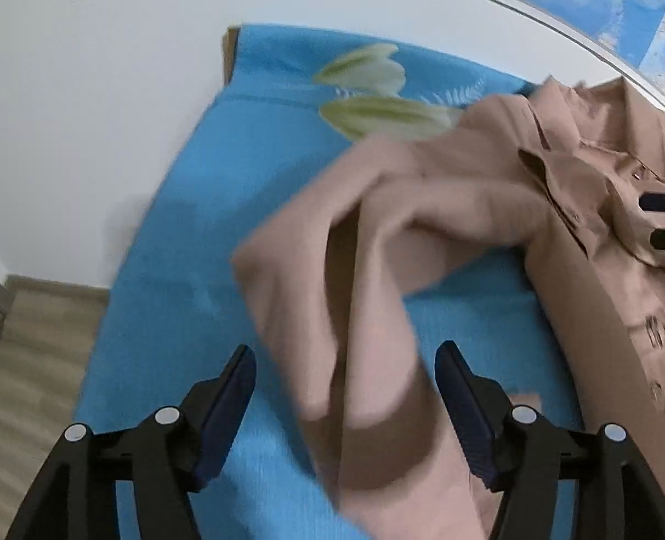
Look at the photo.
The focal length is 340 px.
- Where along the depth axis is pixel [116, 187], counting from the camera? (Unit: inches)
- 20.1 in
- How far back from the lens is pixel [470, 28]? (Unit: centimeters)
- 30.6 cm
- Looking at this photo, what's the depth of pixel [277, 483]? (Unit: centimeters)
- 11.8 cm
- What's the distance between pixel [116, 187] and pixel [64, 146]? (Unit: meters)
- 0.132 m
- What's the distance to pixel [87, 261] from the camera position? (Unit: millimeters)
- 687 mm
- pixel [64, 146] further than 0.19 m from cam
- Yes
